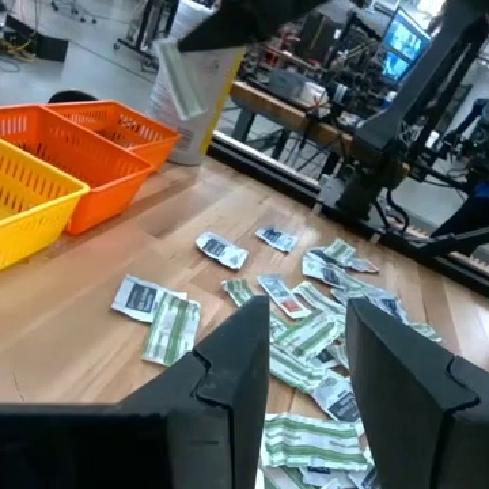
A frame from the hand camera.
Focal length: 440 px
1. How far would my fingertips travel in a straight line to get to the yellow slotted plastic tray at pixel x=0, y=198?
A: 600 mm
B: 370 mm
B
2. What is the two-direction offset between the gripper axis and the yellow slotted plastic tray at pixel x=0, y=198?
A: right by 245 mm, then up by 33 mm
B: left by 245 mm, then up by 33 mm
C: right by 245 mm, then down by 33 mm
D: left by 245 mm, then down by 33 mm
D
